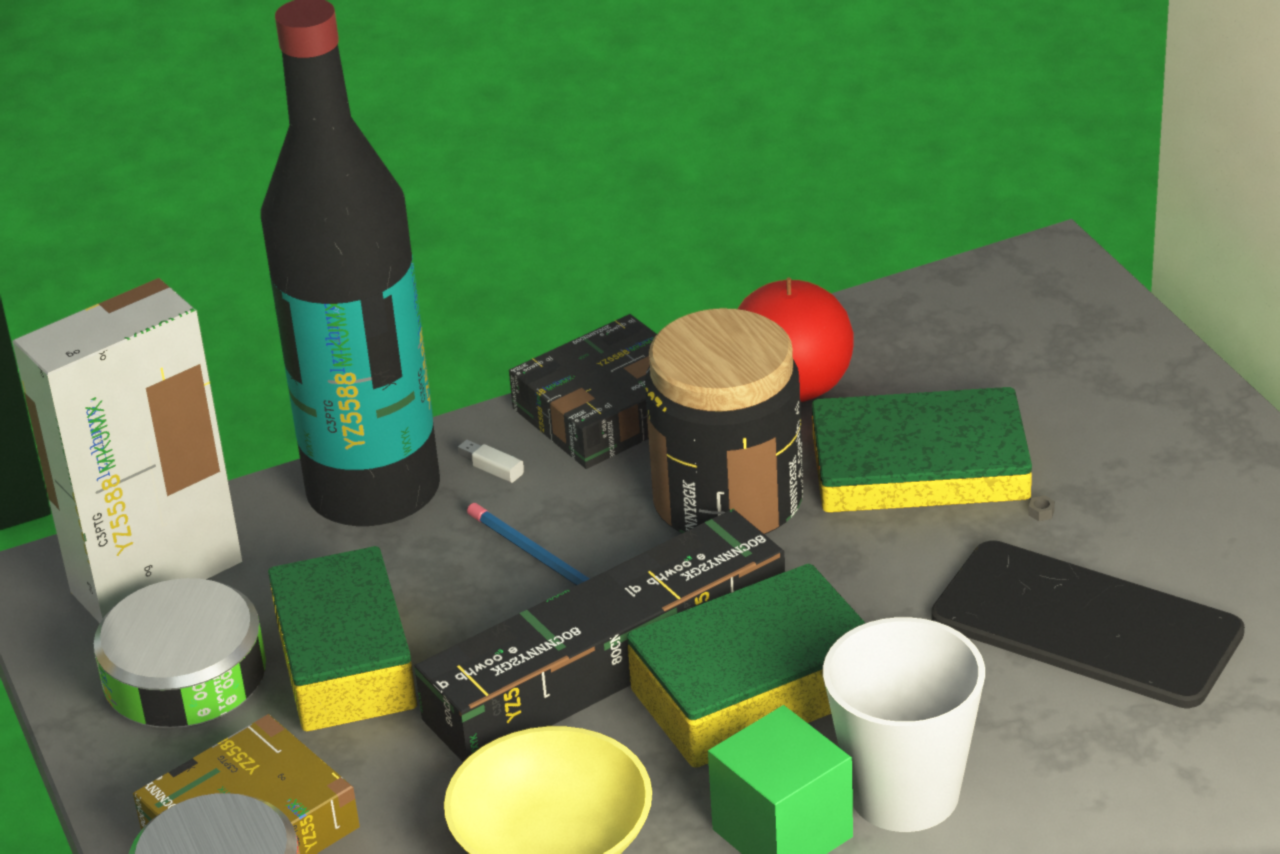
> Range to the phone at 1090,623? (Unit: m) Format: JSON
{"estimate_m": 1.49}
> Next: the box at 265,776 or the spot at pixel 20,478, which is closer to the camera? Format: JSON
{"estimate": "box at 265,776"}
> How far does the sponge at 739,659 lie from the point of view of this shot? (Unit: m) Format: JSON
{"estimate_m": 1.44}
> The bottle at 345,295 from the box at 265,776, distance? (Unit: m) Format: JSON
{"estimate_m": 0.26}
